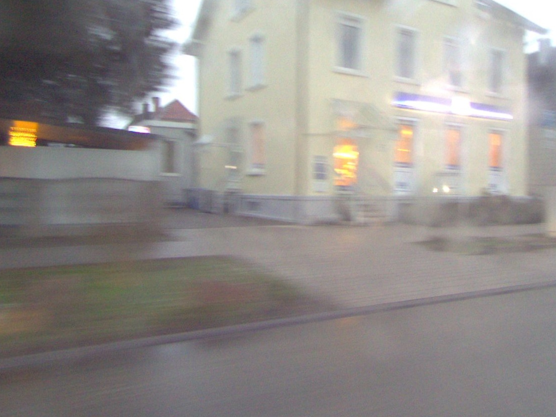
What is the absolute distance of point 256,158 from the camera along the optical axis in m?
21.0

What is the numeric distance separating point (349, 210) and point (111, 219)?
1112 centimetres

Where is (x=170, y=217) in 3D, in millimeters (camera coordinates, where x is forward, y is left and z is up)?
(6885, 1476, -119)

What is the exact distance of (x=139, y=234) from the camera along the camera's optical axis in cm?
683

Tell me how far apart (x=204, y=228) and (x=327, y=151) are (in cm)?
543

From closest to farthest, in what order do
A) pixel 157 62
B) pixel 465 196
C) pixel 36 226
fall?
pixel 157 62
pixel 36 226
pixel 465 196

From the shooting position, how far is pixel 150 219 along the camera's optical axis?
692 centimetres

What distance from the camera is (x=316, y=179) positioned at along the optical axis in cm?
1707

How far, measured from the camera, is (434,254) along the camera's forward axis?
1027cm

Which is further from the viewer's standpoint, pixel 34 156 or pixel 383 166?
pixel 383 166

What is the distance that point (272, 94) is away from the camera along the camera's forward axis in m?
18.7

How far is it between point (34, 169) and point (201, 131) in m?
14.1

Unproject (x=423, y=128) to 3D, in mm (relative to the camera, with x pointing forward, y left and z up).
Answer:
(19448, -5915, 3101)

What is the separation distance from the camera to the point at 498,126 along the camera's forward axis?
71.3ft

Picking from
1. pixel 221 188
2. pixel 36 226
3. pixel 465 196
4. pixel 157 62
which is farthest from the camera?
pixel 221 188

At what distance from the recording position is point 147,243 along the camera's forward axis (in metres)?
7.08

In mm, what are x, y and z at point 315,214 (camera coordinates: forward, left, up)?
(16527, -1289, -180)

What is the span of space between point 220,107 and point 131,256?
17494mm

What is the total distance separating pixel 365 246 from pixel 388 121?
29.4ft

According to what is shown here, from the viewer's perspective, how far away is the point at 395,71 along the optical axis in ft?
61.8

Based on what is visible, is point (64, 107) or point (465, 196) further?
point (465, 196)

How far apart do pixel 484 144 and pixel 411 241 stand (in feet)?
37.2

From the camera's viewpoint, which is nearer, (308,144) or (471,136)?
(308,144)
